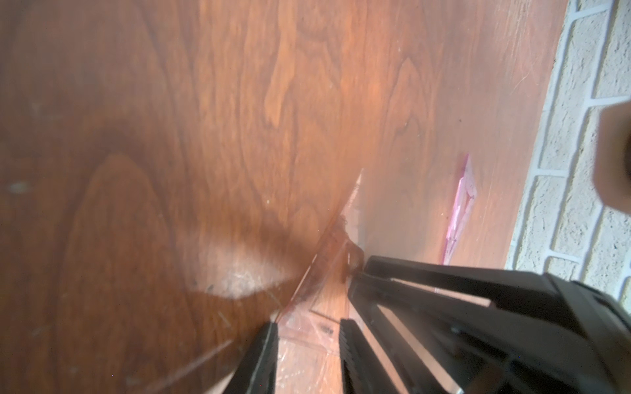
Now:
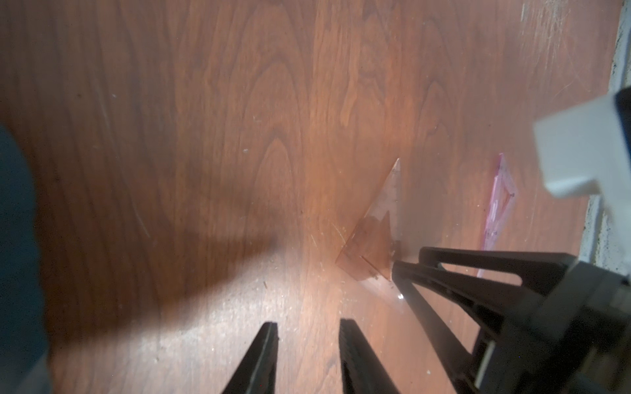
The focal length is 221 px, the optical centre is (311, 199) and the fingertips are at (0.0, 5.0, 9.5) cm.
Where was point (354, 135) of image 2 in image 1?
[291, 139]
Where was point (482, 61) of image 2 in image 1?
[460, 38]
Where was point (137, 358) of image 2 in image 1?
out of view
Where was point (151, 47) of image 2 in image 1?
out of view
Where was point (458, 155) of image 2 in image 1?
[428, 158]
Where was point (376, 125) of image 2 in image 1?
[328, 121]
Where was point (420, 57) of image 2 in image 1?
[392, 19]
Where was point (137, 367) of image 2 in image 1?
out of view
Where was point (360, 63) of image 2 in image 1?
[299, 12]
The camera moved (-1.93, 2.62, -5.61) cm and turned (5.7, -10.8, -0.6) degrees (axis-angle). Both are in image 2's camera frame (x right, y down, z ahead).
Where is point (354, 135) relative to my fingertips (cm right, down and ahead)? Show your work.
Match in image 1: (291, 139)
Lens distortion: small
Without the rotation = (291, 139) rotated by (-5.7, 10.8, 0.6) degrees = (333, 162)
Shift in y = 162 - 135 = 27 px
Pixels from centre = 162 - 199 = -37 px
Depth = (focal length * move down - pixels from centre * move ahead) / shift = (221 * 2.62 - (-37) * (-5.61)) / 27 = (579.02 - 207.57) / 27 = 371.45 / 27 = 13.8 cm
Right of the camera ~ 2.6 cm
Down from the camera ~ -3.7 cm
Offset = (right, down, depth) - fingertips = (2.6, -3.7, 13.8) - (0.0, 5.0, 9.5) = (2.6, -8.7, 4.3) cm
Would the fingertips close on that exact spot? no
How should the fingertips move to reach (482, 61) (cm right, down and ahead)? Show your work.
Match in image 1: (460, 38)
Lens distortion: small
Without the rotation = (460, 38) rotated by (-5.7, 10.8, 0.6) degrees = (518, 49)
Shift in x = 518 - 482 = 36 px
Pixels from centre = 518 - 311 = 207 px
Depth = (focal length * move right - pixels from centre * move ahead) / shift = (221 * (-1.93) - 207 * (-5.61)) / 36 = (-426.53 - (-1161.27)) / 36 = 734.74 / 36 = 20.4 cm
Right of the camera ~ 15.8 cm
Down from the camera ~ -12.0 cm
Offset = (right, down, depth) - fingertips = (15.8, -12.0, 20.4) - (0.0, 5.0, 9.5) = (15.8, -17.0, 10.9) cm
Would the fingertips close on that exact spot? no
